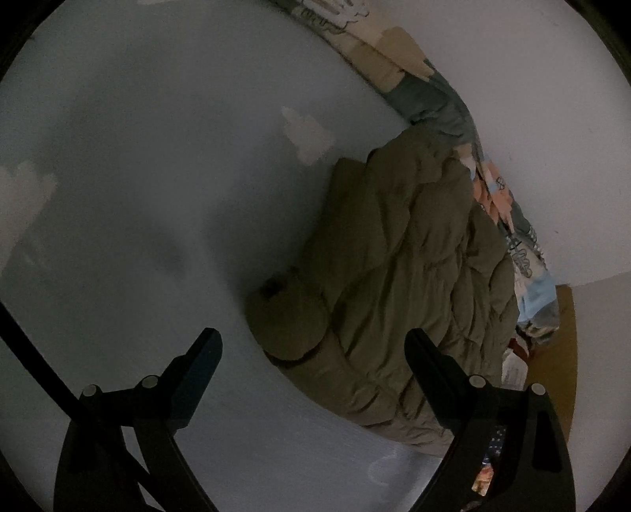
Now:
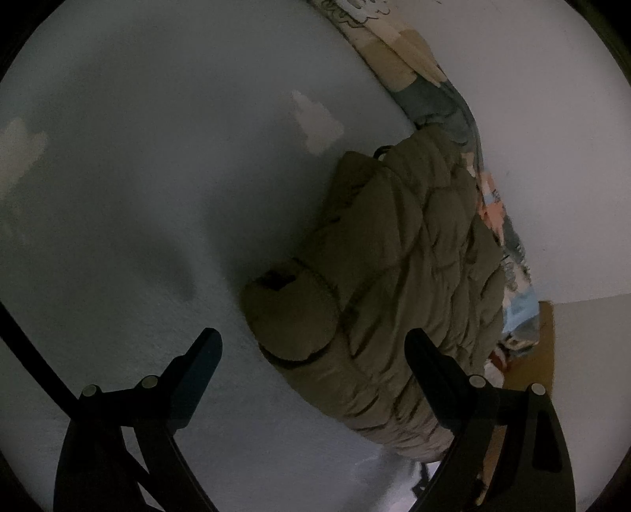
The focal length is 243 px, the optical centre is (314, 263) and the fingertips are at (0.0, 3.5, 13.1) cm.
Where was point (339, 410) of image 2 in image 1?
[342, 407]
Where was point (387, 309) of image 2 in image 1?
[375, 309]
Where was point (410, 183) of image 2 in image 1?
[394, 184]
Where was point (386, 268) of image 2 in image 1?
[372, 269]
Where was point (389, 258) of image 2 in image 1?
[374, 259]
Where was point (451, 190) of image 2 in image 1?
[441, 186]
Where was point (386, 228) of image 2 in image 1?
[370, 231]
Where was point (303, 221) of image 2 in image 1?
[301, 230]
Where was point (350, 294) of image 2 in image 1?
[337, 296]
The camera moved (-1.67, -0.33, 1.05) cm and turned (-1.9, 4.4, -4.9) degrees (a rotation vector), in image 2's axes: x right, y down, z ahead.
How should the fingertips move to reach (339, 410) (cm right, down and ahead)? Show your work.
In image 1: (342, 407)
Lens distortion: large, but it has little effect on this depth
Without the rotation = (342, 407) rotated by (1.9, -4.4, 4.9) degrees = (311, 397)
Parallax in x = 311 - 339 = -28 px
Pixels from centre = 311 - 314 = -3 px
Depth = (focal length * move right - pixels from centre * move ahead) / parallax = (243 * (-1.67) - (-3) * 1.05) / (-28) = (-405.81 - (-3.15)) / (-28) = -402.66 / (-28) = 14.4 cm
Right of the camera ~ 1.7 cm
Down from the camera ~ 10.1 cm
From the fingertips = (right, down, depth) - fingertips = (1.7, 10.1, 14.4) - (0.0, 3.5, 13.1) = (1.7, 6.6, 1.3) cm
Is that point where the fingertips would close? no
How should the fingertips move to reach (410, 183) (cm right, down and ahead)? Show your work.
In image 1: (394, 184)
Lens distortion: small
Without the rotation = (394, 184) rotated by (1.9, -4.4, 4.9) degrees = (381, 183)
Parallax in x = 381 - 410 = -29 px
Pixels from centre = 381 - 314 = 67 px
Depth = (focal length * move right - pixels from centre * move ahead) / parallax = (243 * (-1.67) - 67 * 1.05) / (-29) = (-405.81 - 70.35) / (-29) = -476.16 / (-29) = 16.4 cm
Right of the camera ~ 7.2 cm
Down from the camera ~ -5.9 cm
From the fingertips = (right, down, depth) - fingertips = (7.2, -5.9, 16.4) - (0.0, 3.5, 13.1) = (7.2, -9.4, 3.3) cm
Is that point where the fingertips would close? no
